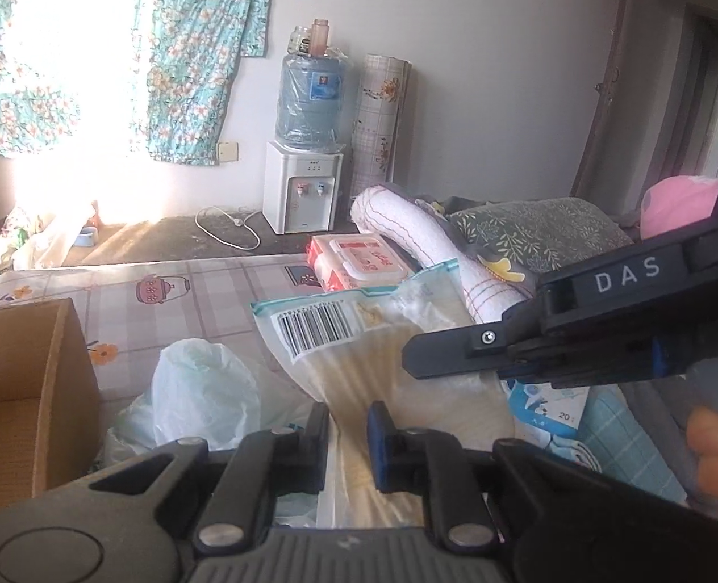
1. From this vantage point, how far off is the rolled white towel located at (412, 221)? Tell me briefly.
Around 0.59 meters.
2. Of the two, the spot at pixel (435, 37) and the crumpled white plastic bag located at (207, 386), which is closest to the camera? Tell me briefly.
The crumpled white plastic bag located at (207, 386) is closest.
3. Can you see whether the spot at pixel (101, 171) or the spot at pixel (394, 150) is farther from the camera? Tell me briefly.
The spot at pixel (394, 150) is the farther one.
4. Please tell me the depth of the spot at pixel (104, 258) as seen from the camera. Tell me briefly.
Roughly 1.42 meters.
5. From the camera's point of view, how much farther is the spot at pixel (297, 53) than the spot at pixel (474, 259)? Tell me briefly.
The gap is 0.94 meters.
